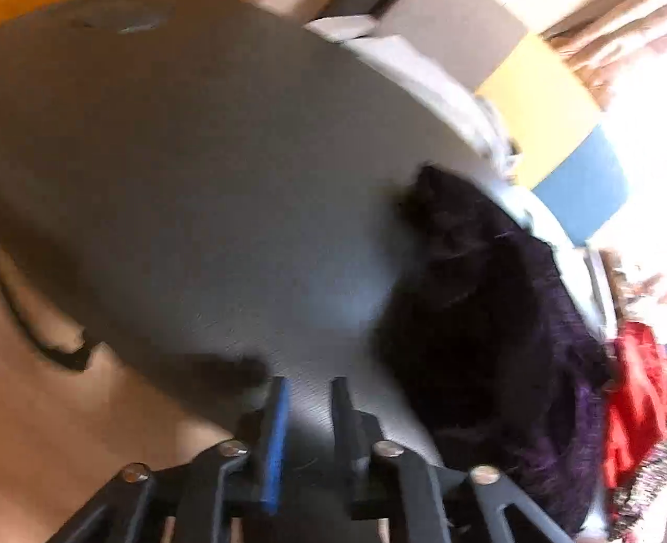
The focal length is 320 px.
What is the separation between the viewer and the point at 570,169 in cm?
95.7

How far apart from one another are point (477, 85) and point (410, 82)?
0.33m

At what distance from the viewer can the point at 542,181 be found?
1.02 metres

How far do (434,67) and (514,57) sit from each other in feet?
1.00

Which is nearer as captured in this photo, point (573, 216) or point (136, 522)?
point (136, 522)

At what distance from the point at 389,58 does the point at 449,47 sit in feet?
1.00

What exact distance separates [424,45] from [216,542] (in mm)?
1251

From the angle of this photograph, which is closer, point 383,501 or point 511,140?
point 383,501

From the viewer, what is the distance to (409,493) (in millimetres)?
59

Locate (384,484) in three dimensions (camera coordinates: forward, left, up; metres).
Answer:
(0.069, -0.014, -0.054)

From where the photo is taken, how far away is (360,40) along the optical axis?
76.8 centimetres

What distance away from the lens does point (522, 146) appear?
0.97m

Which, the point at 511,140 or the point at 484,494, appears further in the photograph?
the point at 511,140

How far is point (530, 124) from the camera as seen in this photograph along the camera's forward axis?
3.001 feet

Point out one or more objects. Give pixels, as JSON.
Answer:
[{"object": "dark purple knit garment", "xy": [489, 332]}]

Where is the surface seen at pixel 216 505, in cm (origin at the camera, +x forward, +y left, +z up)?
(5.3, 2.4, -5.0)

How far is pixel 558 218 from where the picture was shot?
1092mm

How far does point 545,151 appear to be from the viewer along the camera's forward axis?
0.95 meters
